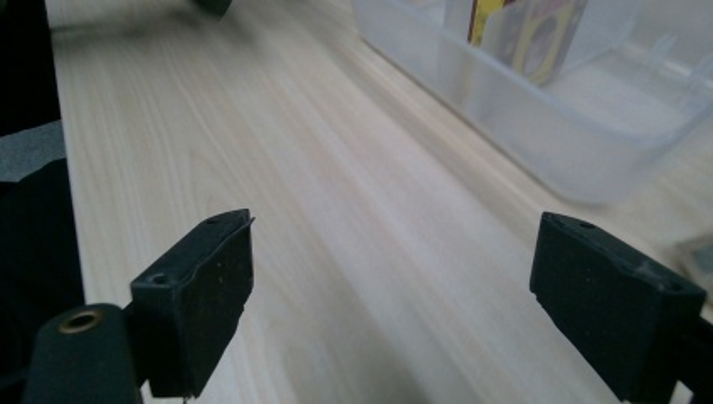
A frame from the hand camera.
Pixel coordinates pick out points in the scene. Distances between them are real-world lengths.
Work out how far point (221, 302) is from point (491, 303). 114 mm
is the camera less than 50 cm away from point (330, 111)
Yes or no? yes
